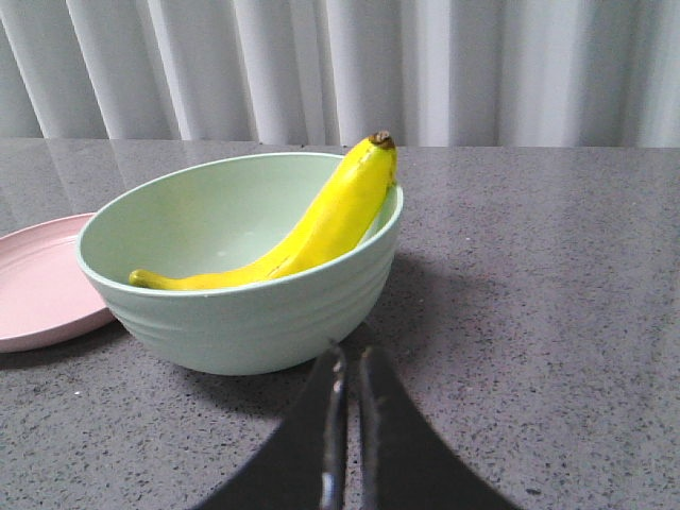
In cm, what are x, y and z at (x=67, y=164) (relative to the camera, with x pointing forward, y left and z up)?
(78.3, 41.3, 11.9)

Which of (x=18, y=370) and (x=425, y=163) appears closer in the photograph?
(x=18, y=370)

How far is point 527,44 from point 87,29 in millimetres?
644

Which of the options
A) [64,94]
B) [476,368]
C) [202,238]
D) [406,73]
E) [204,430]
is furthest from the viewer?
[64,94]

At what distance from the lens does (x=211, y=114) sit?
2.676 ft

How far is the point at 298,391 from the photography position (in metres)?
0.312

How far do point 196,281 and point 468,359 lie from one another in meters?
0.183

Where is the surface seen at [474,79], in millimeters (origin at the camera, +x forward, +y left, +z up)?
(650, -162, 205)

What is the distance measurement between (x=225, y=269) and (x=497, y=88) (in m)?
0.438

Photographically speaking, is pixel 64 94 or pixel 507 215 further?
pixel 64 94

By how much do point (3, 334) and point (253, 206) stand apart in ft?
0.673

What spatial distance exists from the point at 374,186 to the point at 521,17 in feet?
1.325

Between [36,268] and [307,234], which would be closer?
[307,234]

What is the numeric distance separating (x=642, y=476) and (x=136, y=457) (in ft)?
0.830

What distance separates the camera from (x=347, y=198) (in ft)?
1.068

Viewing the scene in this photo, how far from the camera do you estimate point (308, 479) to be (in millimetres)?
68

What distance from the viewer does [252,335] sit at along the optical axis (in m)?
0.259

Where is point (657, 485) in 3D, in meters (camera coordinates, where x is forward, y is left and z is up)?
(0.239, -0.143, -0.110)

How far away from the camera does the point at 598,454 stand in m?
0.256

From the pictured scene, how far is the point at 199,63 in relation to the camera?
0.780 metres

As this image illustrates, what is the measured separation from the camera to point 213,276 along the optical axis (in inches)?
13.87

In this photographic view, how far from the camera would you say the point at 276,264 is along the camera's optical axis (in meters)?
0.348

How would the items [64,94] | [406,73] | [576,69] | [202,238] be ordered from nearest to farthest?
[202,238] < [576,69] < [406,73] < [64,94]
